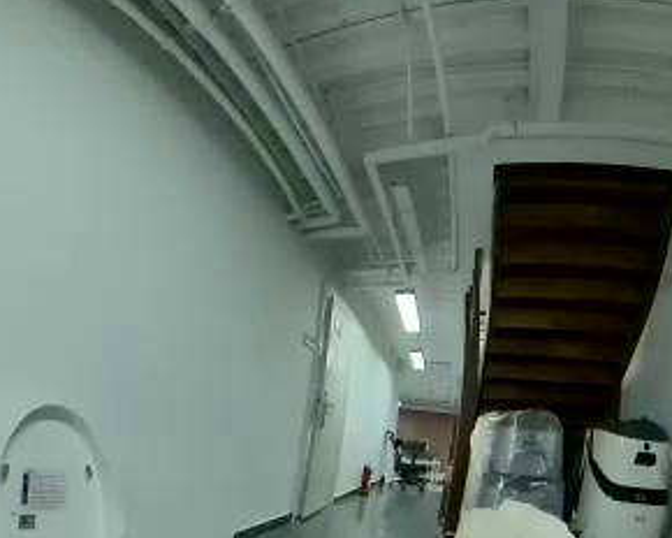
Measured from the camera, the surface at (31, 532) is 43.5 cm away.
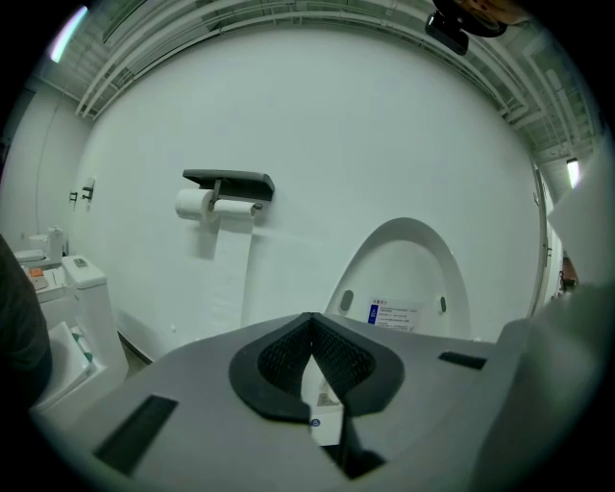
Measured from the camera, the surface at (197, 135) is 41.4 cm away.
